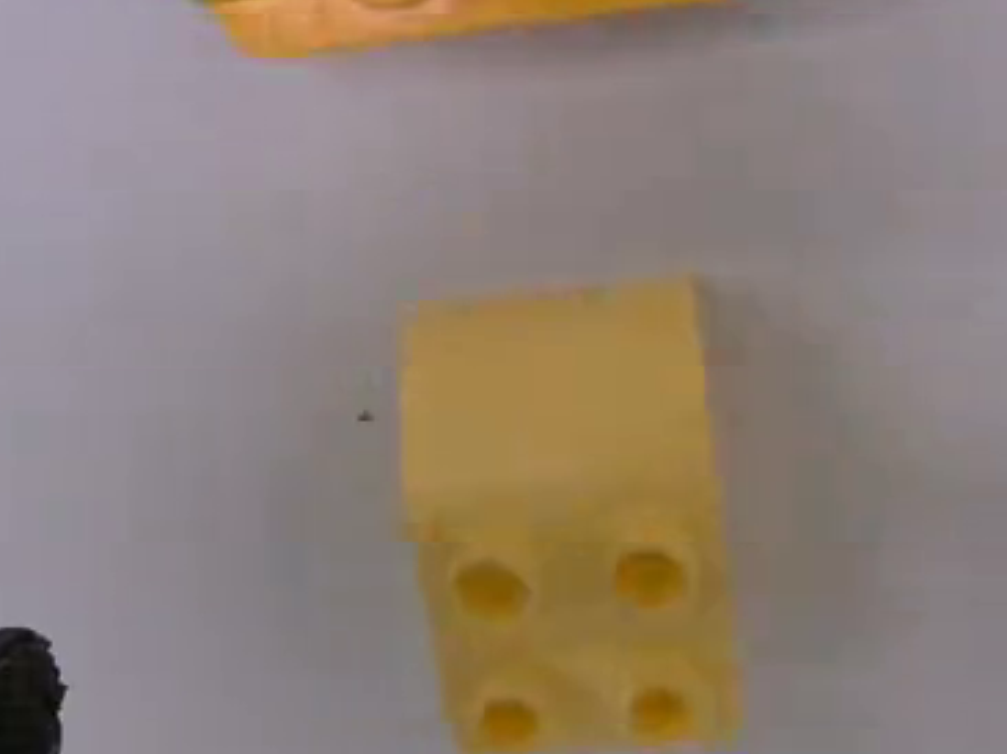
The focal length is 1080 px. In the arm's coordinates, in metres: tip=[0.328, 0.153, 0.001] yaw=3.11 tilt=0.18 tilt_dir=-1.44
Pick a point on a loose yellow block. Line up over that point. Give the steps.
Loose yellow block: at (565, 510)
Where the gripper would land: (587, 588)
Offset right in the picture: about -0.002 m
Offset up in the picture: about 0.008 m
Picture right, in the arm's axes = (cos(yaw), sin(yaw)) = (cos(3.11), sin(3.11)) = (-1.000, 0.032)
Picture up, in the arm's axes = (-sin(yaw), cos(yaw)) = (-0.032, -1.000)
Move = offset right * picture right + offset up * picture up = -0.002 * (-1.000, 0.032) + 0.008 * (-0.032, -1.000) = (0.002, -0.008) m
New position = tip + move = (0.328, 0.153) + (0.002, -0.008) = (0.330, 0.145) m
Length of the move = sqrt(0.002^2 + (-0.008)^2) = 0.008 m
Lined up before moving (within 0.02 m)? 0.008 < 0.02, so yes
